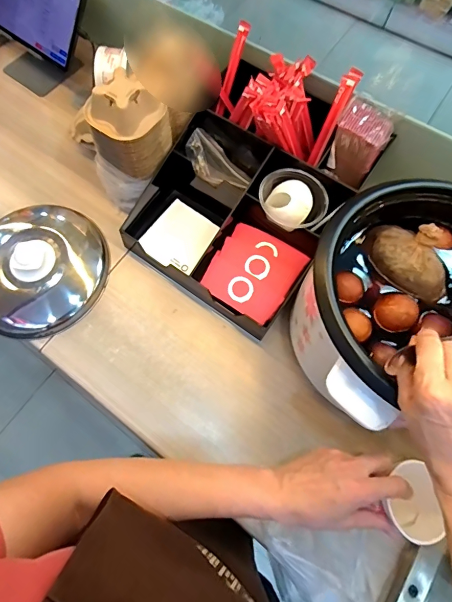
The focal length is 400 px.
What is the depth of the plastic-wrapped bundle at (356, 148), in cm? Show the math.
Edge pixels: (378, 106), (335, 175)
Real size ~ 11.7 cm
Size in pixels = sqrt((378 - 335)**2 + (175 - 106)**2) = 81 px
Depth = focal length * real size / size in pixels = 400 * 11.7 / 81 = 57.8 cm
